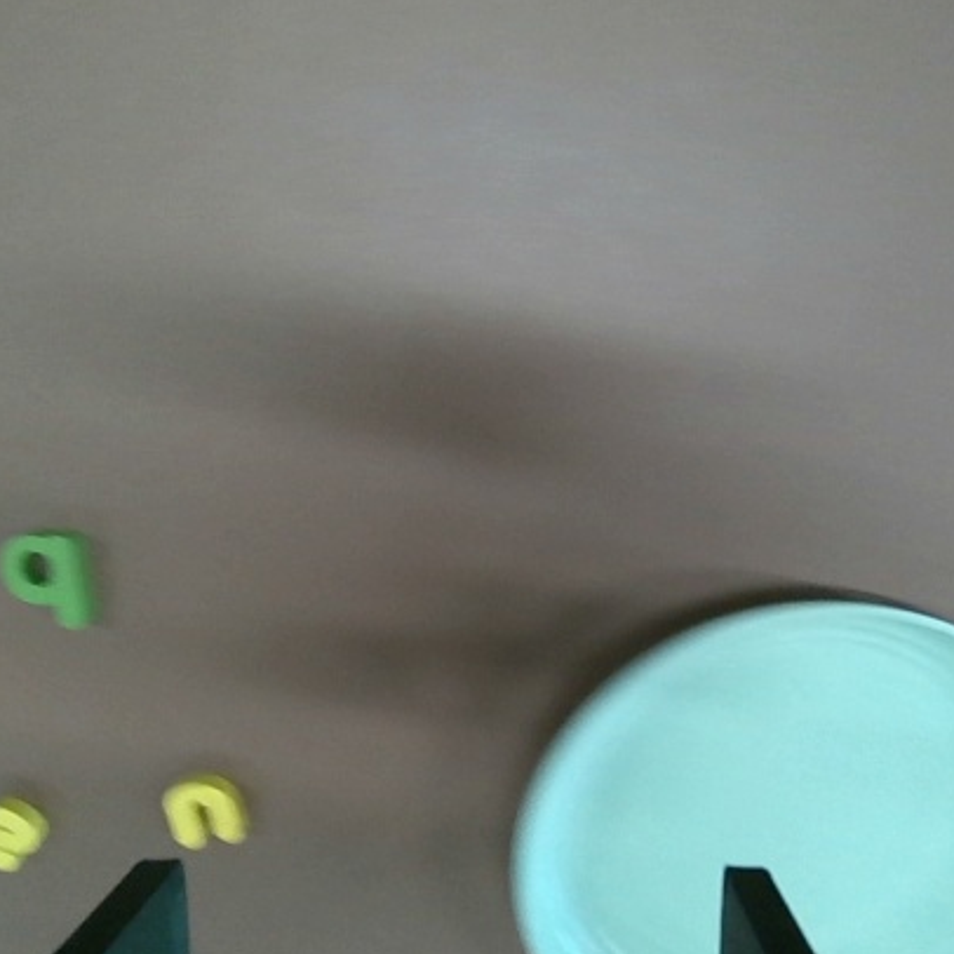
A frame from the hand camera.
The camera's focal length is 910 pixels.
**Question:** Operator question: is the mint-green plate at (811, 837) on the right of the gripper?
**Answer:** Yes

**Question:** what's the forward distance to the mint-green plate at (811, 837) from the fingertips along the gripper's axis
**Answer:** About 6 in

